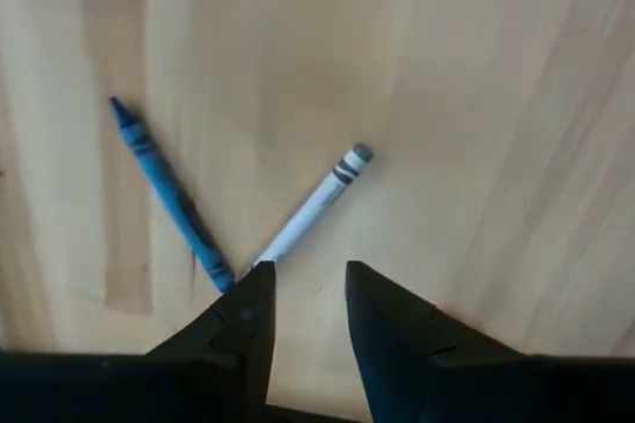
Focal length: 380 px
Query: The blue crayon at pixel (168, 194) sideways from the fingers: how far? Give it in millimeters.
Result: 55 millimeters to the left
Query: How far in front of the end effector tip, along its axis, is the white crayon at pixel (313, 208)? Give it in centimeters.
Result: roughly 4.6 centimeters
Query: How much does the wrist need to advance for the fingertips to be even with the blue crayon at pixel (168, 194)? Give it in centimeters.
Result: roughly 5.1 centimeters
